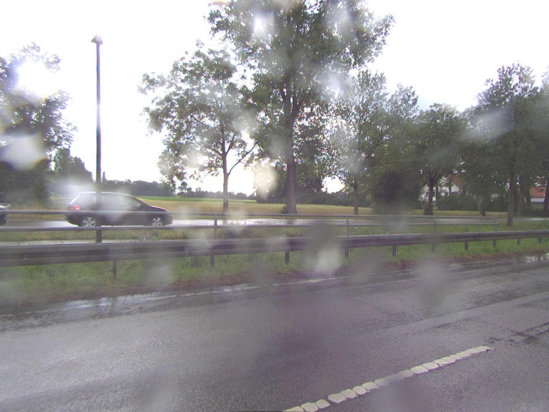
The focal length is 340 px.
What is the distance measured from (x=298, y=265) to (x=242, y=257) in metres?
1.46

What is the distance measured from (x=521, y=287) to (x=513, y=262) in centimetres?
389

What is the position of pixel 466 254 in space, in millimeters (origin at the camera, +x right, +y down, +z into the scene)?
(6120, 1482, 10819)

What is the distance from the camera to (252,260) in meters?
8.02

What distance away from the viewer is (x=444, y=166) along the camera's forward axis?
35965mm

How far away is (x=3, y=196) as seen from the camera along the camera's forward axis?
200 cm

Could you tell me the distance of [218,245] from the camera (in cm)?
719

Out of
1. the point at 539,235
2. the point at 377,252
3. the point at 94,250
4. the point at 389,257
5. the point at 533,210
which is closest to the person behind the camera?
the point at 94,250

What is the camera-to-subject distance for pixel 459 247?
12136 millimetres

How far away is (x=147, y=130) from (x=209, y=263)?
1868 cm

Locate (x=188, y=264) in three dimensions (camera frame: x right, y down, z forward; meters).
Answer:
(-1.97, 1.29, 7.73)

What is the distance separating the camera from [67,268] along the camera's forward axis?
6815 mm

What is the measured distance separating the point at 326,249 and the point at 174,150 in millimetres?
14633

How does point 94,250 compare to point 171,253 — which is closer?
point 94,250

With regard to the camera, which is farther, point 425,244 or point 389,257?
point 425,244

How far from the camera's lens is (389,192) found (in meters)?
37.1

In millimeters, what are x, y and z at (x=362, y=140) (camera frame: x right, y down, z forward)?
(8455, -6066, 32651)

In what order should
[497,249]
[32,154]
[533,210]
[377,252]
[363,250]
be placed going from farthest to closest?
[533,210] > [497,249] > [363,250] > [377,252] > [32,154]

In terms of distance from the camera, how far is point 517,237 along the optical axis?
16843 mm

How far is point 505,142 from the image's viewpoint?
2742 centimetres

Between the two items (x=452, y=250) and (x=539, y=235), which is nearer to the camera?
(x=452, y=250)

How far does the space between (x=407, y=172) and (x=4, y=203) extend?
3867 cm

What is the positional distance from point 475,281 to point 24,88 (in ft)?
25.8
